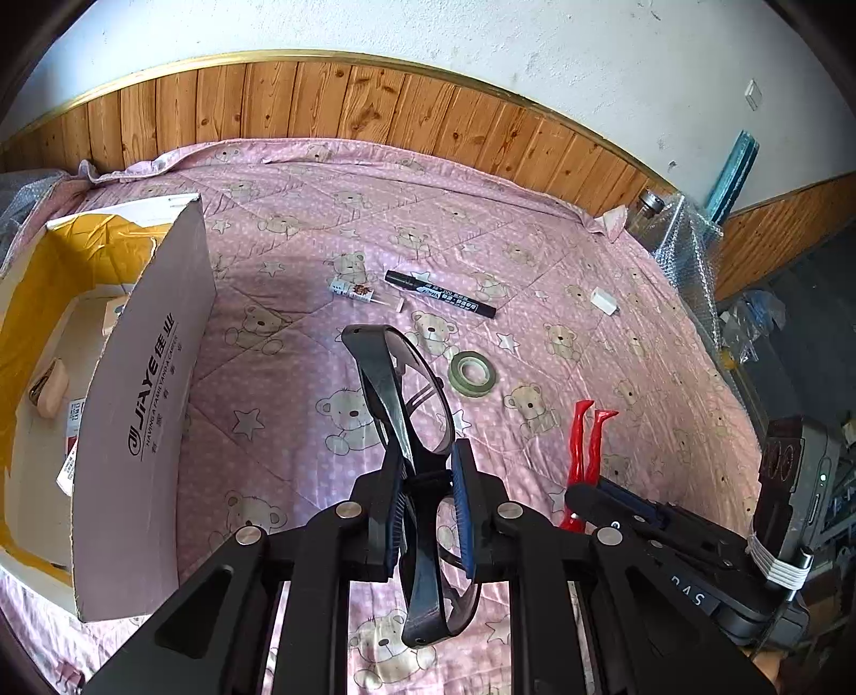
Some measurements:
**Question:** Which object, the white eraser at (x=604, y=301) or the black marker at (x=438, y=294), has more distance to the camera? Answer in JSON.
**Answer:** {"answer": "white eraser"}

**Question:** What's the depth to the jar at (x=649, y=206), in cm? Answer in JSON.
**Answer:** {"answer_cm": 57.9}

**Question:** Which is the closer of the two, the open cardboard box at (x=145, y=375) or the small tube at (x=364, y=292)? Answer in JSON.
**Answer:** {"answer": "open cardboard box"}

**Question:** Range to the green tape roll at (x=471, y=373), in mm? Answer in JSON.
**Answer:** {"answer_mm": 320}

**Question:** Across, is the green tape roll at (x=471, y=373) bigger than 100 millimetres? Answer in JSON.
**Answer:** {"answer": false}

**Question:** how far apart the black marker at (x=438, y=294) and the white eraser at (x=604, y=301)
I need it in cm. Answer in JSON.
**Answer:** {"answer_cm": 28.9}

